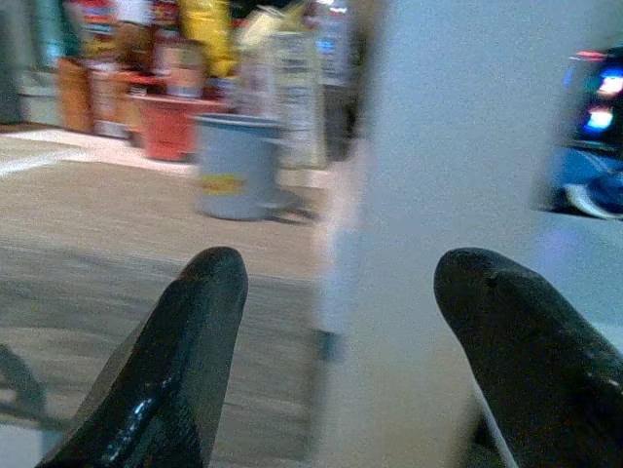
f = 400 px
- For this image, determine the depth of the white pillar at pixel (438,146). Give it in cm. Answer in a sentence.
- The white pillar at pixel (438,146) appears at a camera distance of 21.1 cm.
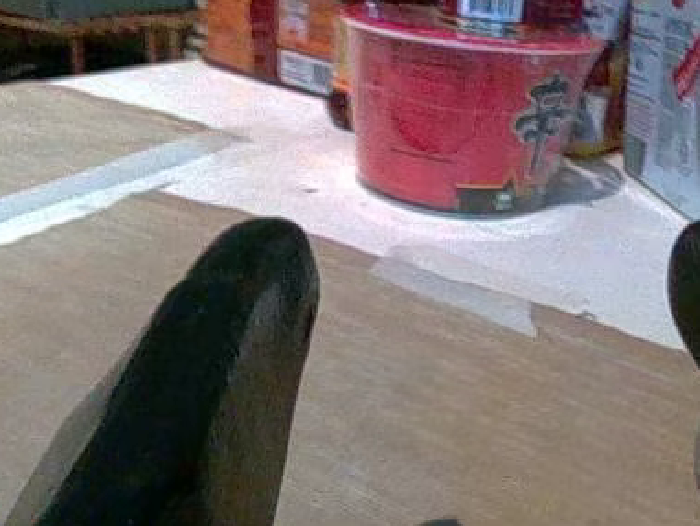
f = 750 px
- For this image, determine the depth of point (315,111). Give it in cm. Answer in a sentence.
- Point (315,111) appears at a camera distance of 51.0 cm.
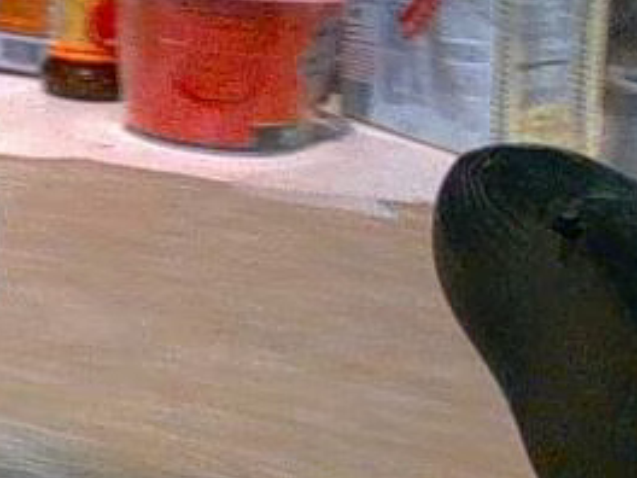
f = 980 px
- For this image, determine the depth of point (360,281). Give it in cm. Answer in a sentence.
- Point (360,281) appears at a camera distance of 34.7 cm.
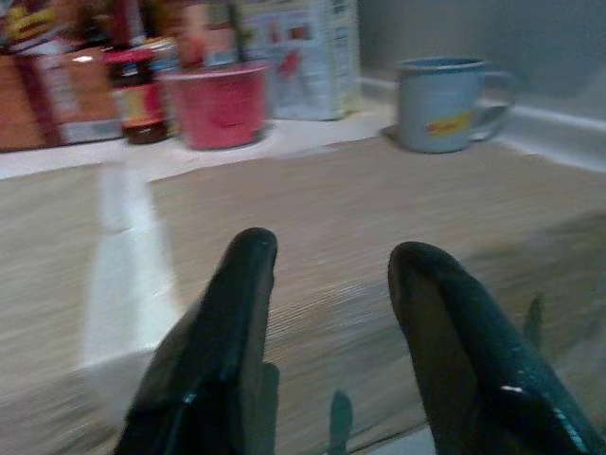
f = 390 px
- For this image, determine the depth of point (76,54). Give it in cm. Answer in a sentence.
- Point (76,54) appears at a camera distance of 47.3 cm.
